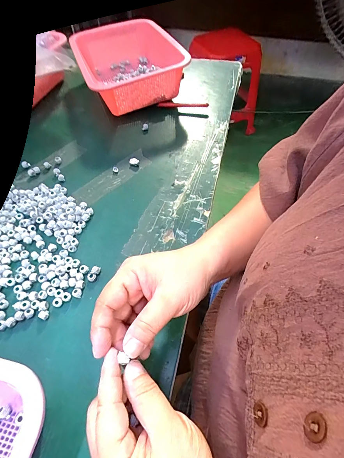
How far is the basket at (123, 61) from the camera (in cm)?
50.7
